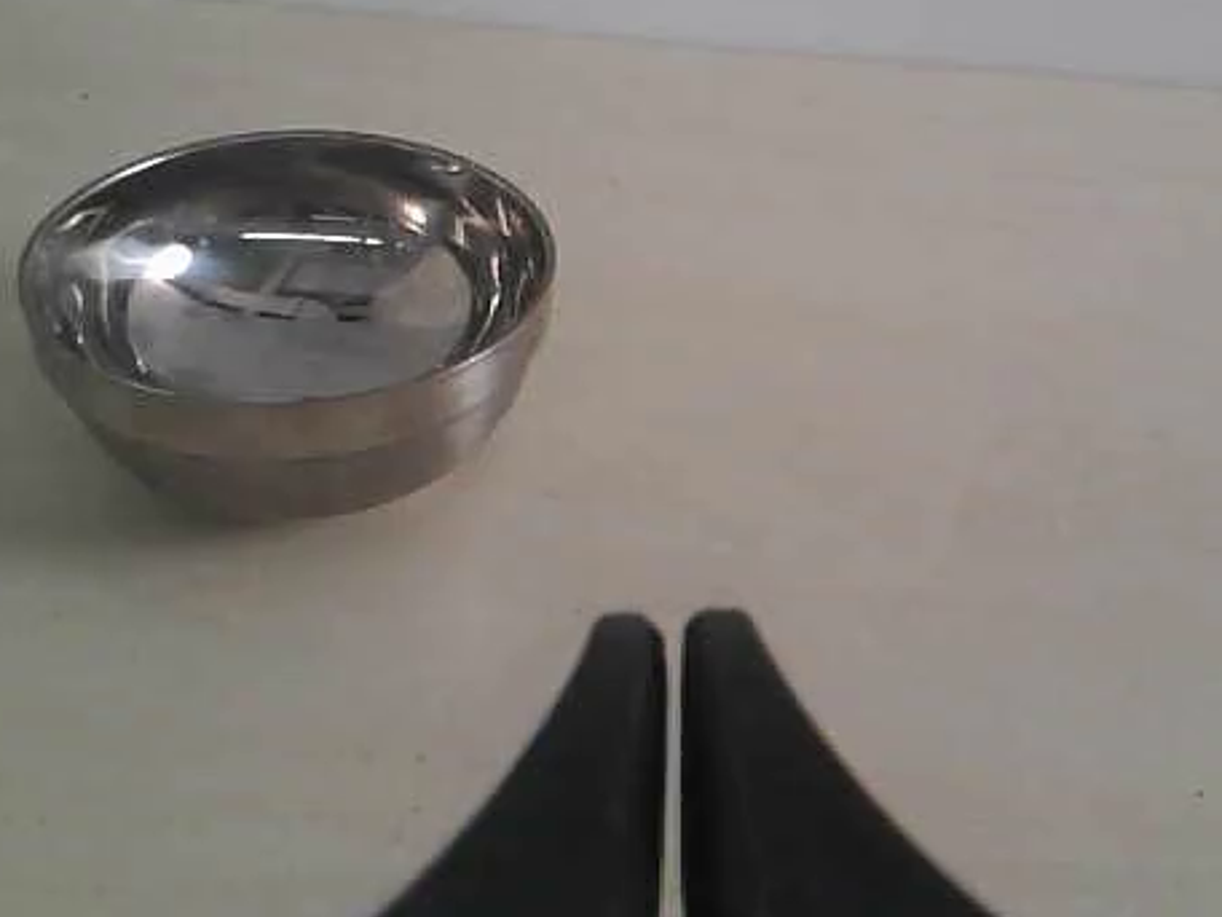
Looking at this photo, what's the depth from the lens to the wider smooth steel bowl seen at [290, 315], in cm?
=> 42.7cm.
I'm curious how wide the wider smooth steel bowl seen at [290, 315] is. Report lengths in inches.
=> 5.0in.
